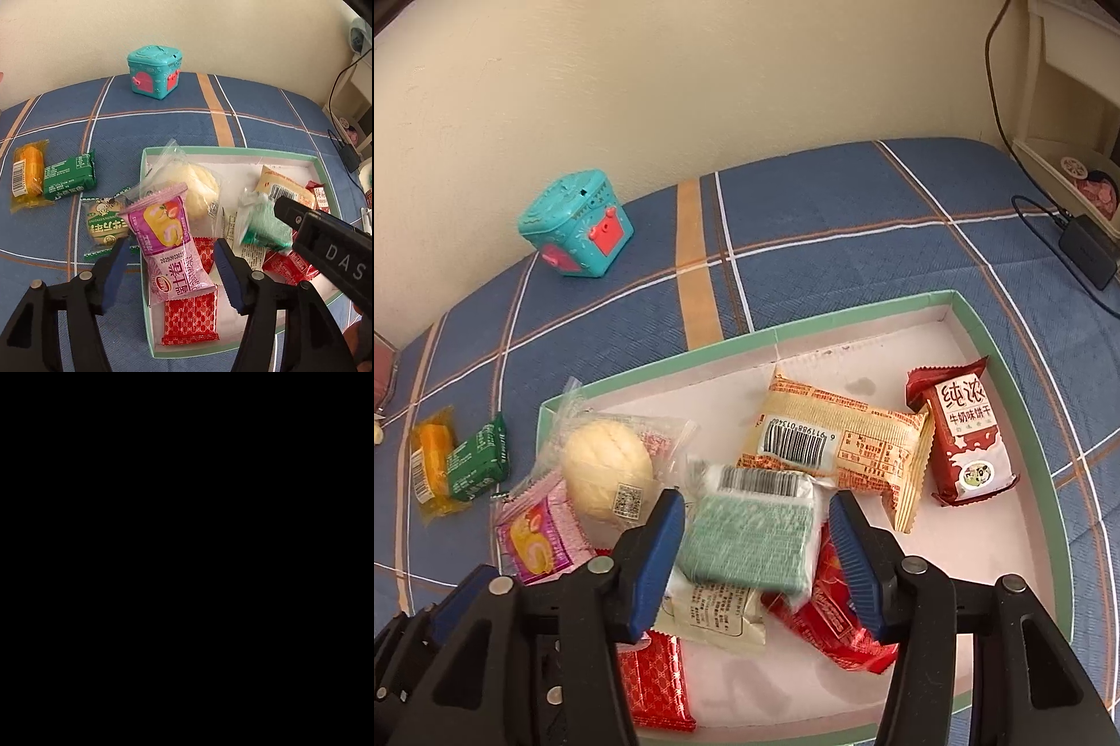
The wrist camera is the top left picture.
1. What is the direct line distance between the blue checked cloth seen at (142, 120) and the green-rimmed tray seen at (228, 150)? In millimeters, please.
around 139 millimeters
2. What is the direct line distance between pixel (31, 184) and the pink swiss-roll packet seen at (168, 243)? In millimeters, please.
around 193 millimeters
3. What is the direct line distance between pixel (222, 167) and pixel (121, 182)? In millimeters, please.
around 134 millimeters
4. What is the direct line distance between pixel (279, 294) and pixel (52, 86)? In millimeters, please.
around 567 millimeters
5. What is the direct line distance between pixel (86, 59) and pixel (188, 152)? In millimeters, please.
around 365 millimeters
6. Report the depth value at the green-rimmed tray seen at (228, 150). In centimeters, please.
around 22.4 centimeters
